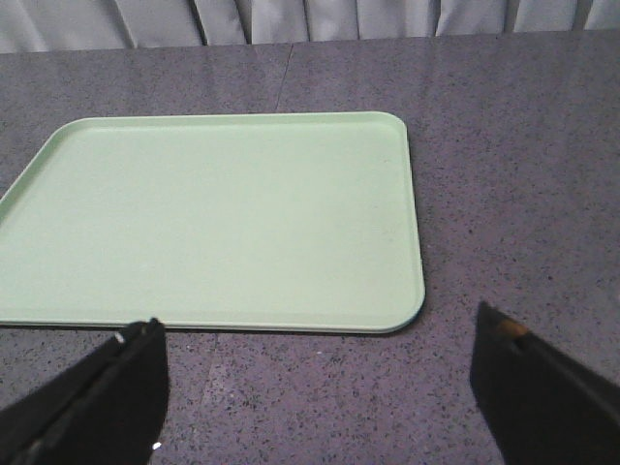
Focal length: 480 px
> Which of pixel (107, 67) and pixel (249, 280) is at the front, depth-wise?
pixel (249, 280)
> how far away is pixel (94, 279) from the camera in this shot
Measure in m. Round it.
0.38 m
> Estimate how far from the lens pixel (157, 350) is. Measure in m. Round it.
0.11 m
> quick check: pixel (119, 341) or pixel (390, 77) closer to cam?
pixel (119, 341)
